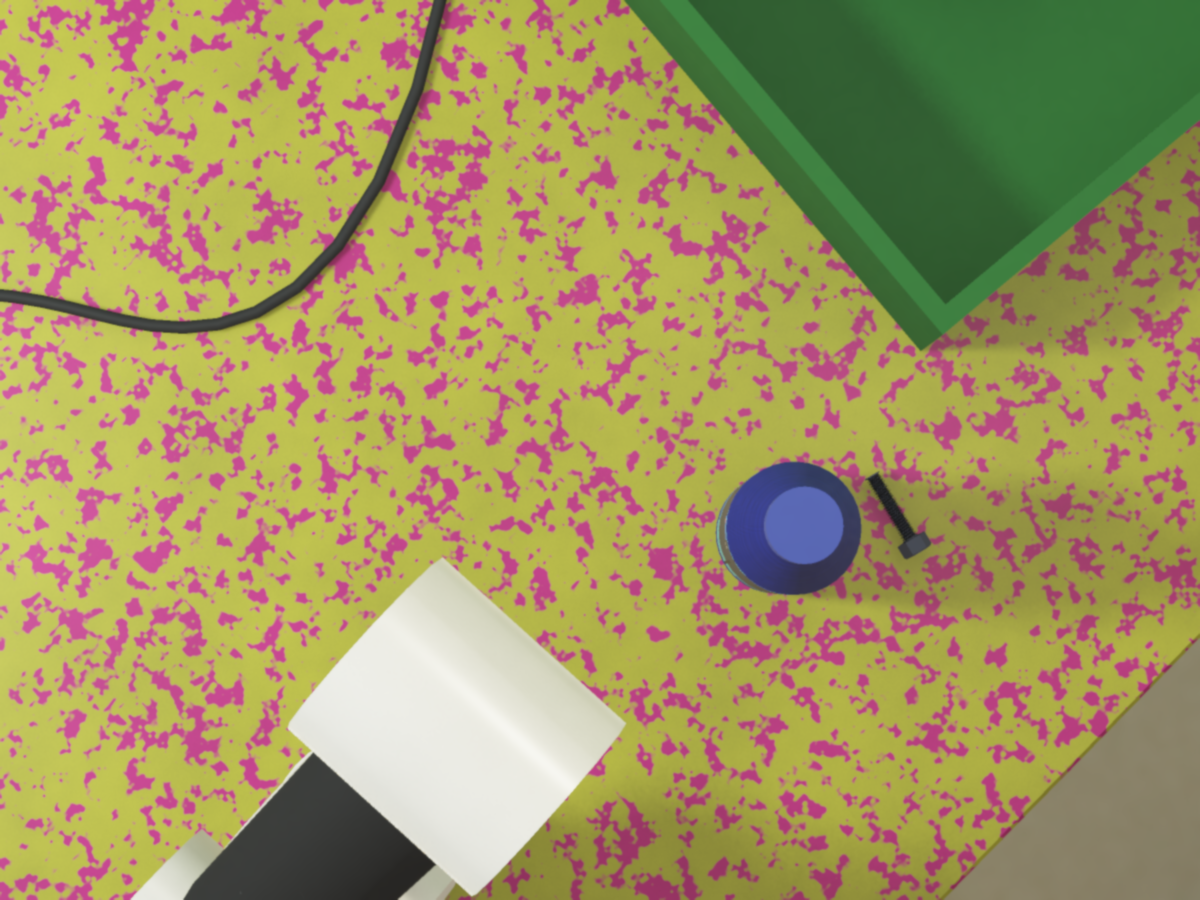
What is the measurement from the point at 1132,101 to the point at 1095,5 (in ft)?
0.156

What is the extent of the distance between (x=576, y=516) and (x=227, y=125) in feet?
0.794

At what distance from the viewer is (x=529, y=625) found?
3.621ft

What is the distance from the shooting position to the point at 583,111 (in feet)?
3.663

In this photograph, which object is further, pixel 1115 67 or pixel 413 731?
pixel 1115 67

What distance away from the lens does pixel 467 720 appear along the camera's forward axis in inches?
26.71

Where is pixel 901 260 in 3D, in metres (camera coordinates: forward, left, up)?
(1.037, -0.129, 0.081)

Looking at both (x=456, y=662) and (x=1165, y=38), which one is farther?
(x=1165, y=38)

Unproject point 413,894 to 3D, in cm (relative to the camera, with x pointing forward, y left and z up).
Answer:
(91.8, 7.1, -16.9)

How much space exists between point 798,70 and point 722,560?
0.228 meters

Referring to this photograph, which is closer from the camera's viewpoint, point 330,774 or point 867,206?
point 330,774

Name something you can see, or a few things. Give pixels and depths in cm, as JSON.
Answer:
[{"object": "bolt", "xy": [898, 518], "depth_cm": 109.6}]

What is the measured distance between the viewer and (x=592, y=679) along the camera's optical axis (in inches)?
43.40

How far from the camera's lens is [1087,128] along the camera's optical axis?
43.77 inches

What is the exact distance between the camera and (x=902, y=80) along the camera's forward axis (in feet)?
3.653

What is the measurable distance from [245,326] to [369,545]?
116 millimetres

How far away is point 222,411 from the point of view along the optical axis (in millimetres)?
1110

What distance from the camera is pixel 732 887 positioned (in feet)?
3.599
